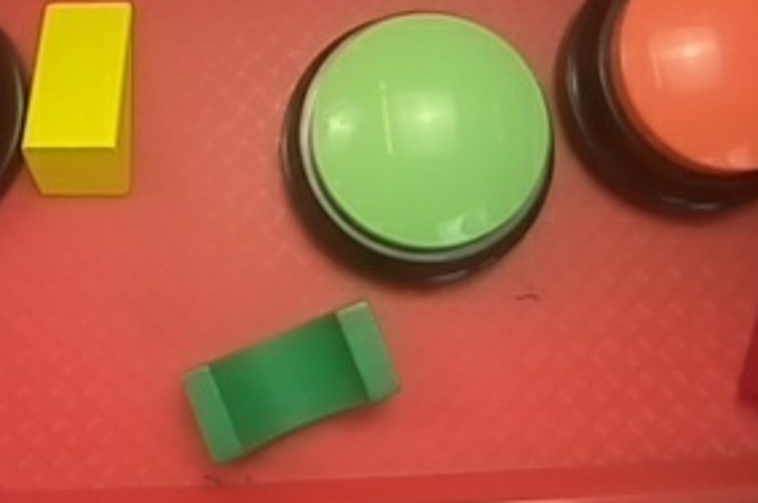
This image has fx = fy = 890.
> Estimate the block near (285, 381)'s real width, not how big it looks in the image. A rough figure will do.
3cm or so.
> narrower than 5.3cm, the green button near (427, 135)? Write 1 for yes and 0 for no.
0
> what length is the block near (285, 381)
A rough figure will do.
Probably 6cm.
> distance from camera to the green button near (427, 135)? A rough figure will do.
Close to 26cm.
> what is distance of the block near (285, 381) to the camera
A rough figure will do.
Roughly 28cm.
